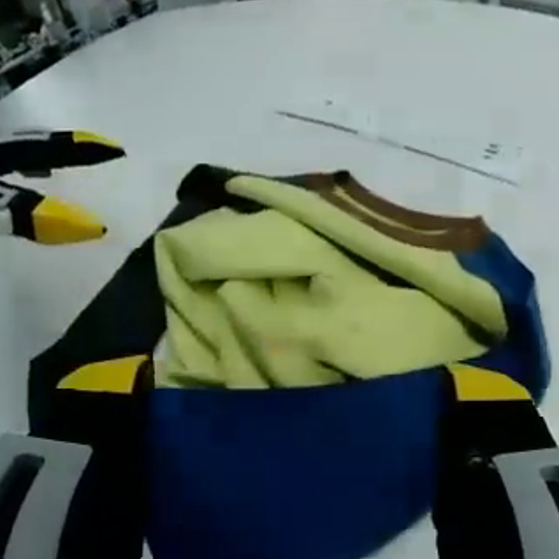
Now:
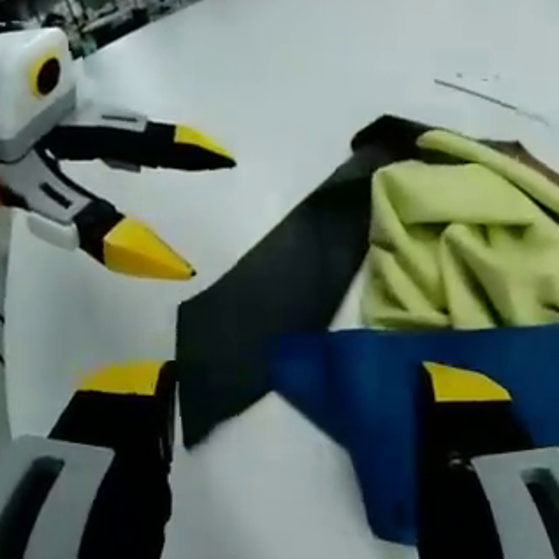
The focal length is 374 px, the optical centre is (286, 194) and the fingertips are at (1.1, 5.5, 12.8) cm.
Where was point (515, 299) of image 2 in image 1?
[279, 360]
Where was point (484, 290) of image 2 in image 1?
[254, 350]
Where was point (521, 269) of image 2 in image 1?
[293, 327]
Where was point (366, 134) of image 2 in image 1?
[187, 183]
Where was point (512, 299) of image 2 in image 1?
[275, 360]
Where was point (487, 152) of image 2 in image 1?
[290, 193]
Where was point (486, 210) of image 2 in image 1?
[263, 264]
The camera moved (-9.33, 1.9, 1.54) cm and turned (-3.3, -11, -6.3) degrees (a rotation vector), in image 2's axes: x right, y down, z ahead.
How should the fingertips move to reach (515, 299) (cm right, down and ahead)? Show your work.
Match in image 1: (279, 360)
Lens distortion: too large to triangulate
Estimated depth: about 15.5 cm
Right of the camera: about 11.4 cm
Down from the camera: about 5.2 cm
From the fingertips = (right, down, depth) - fingertips = (11.4, 5.2, 15.5) - (1.1, 5.5, 12.8) = (10.3, -0.3, 2.7) cm
Between the fingers? no
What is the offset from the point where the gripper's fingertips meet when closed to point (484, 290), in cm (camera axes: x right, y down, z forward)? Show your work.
Match in image 1: (254, 350)
Lens distortion: too large to triangulate
Estimated depth: about 17.6 cm
Right of the camera: about 10.6 cm
Down from the camera: about 5.2 cm
From the fingertips = (right, down, depth) - fingertips = (10.6, 5.2, 17.6) - (1.1, 5.5, 12.8) = (9.5, -0.3, 4.8) cm
Between the fingers? no
